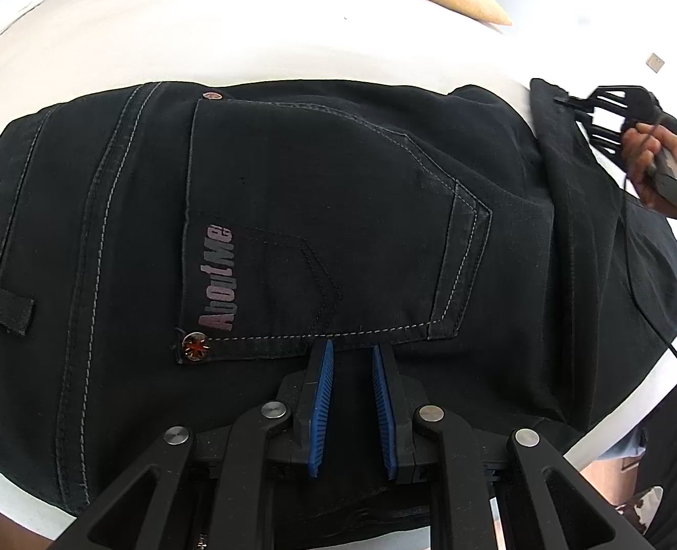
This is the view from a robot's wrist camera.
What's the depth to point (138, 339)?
Approx. 9.9 cm

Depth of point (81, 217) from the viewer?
Approx. 9.3 cm

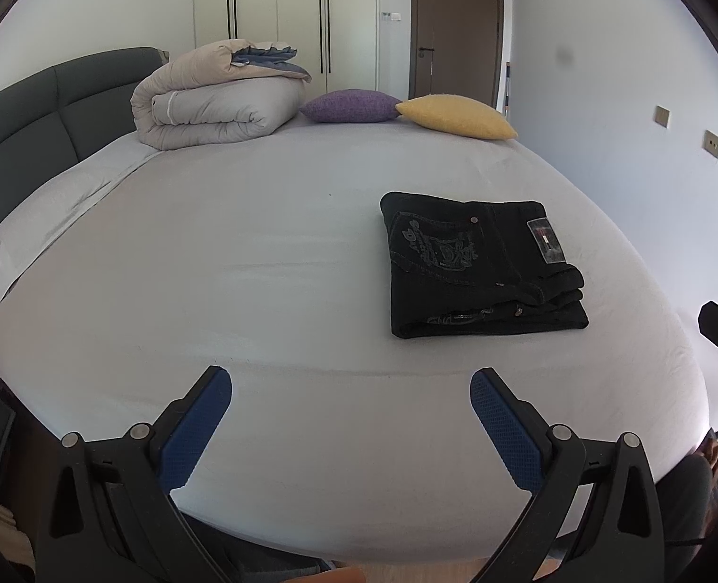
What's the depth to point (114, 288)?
Approx. 34.7 cm

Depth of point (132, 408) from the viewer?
Approx. 21.8 cm

